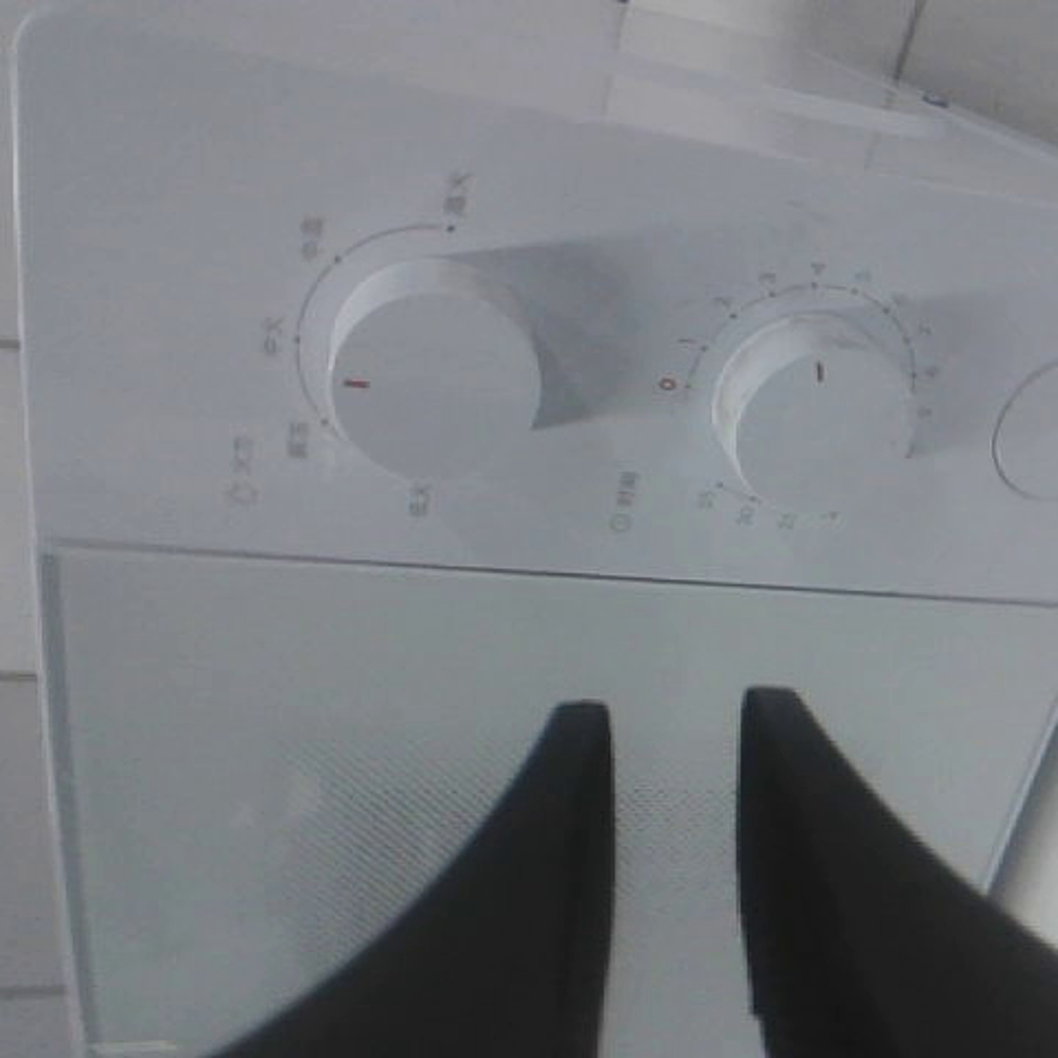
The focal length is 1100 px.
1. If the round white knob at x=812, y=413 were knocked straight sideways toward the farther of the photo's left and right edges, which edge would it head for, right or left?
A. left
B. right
A.
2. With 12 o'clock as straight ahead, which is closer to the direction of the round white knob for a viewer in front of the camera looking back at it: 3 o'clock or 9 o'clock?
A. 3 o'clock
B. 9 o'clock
B.
